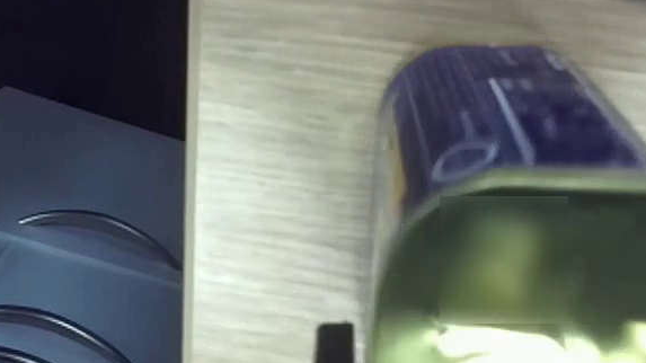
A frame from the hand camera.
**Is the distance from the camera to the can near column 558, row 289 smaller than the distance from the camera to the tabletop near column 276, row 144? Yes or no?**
yes

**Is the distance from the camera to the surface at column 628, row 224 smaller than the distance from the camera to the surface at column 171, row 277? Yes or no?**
yes

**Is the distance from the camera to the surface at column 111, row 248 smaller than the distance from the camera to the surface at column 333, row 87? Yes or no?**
no

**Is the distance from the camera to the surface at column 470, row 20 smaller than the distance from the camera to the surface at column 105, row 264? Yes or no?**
yes

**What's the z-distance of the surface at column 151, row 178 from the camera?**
87.9 cm

